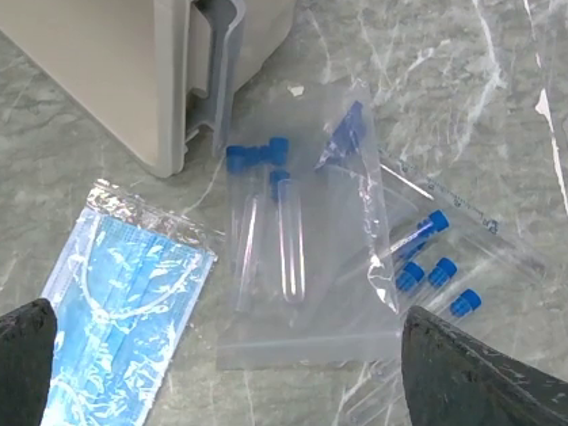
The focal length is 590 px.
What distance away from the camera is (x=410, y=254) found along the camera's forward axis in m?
0.384

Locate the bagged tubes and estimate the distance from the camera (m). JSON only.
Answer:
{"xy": [269, 208], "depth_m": 0.394}

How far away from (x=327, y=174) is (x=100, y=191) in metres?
0.153

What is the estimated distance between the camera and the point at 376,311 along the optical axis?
0.375 meters

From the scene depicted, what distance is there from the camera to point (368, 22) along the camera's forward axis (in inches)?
17.77

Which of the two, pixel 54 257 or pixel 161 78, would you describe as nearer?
pixel 161 78

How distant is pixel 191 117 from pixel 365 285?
152mm

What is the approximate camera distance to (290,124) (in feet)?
1.314

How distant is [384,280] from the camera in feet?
1.244

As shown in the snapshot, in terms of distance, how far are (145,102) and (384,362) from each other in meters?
0.238

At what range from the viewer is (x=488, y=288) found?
38.6 centimetres

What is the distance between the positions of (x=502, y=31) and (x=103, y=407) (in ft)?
1.275

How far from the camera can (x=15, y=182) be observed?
393 millimetres

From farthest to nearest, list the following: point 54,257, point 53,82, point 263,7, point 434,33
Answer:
point 434,33, point 53,82, point 54,257, point 263,7

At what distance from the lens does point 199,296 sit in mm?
373

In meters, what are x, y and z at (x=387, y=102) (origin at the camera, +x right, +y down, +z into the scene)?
(0.073, -0.079, 0.429)

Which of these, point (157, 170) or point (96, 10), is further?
point (96, 10)

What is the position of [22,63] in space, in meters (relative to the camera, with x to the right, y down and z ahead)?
(-0.192, -0.110, 0.424)
